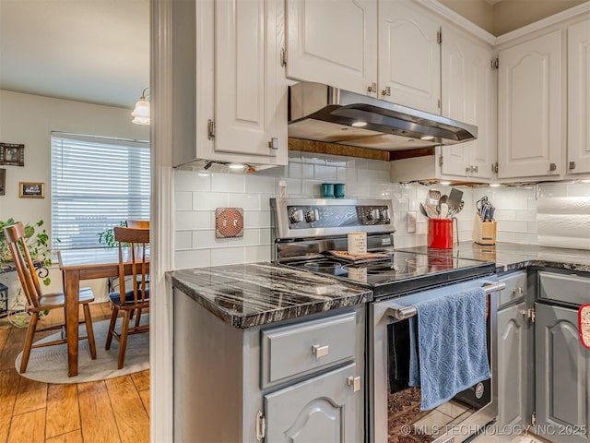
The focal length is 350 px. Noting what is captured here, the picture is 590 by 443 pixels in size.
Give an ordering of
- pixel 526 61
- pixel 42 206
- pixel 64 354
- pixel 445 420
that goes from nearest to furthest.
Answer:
pixel 445 420 → pixel 526 61 → pixel 64 354 → pixel 42 206

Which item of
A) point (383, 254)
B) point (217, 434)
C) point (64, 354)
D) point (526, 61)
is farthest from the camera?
point (64, 354)

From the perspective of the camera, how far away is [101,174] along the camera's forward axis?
15.2 feet

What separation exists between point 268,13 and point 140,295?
2260 millimetres

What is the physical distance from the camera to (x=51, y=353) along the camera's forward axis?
2.85m

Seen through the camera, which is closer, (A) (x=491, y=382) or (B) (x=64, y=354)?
(A) (x=491, y=382)

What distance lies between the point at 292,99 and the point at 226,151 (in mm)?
350

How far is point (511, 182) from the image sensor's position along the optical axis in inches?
91.8

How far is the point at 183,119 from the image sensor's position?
1280 mm

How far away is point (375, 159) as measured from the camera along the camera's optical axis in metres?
2.10

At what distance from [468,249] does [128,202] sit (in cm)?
432

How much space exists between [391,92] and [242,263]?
1.07 m

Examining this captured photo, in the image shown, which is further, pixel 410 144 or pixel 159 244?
pixel 410 144

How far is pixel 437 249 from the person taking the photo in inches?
83.5

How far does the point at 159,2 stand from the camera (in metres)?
1.43

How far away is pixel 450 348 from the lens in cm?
129

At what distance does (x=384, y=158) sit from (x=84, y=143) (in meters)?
4.05

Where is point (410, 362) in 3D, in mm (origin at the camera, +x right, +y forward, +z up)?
(397, 1203, -482)

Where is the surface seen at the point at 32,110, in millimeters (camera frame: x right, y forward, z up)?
(-3091, 4137, 1309)

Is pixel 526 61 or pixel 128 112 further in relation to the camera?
pixel 128 112

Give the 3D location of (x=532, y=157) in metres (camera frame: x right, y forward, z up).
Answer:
(1.47, 2.17, 0.40)

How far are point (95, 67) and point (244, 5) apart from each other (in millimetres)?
2747

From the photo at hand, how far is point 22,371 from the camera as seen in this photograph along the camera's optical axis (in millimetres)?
2492
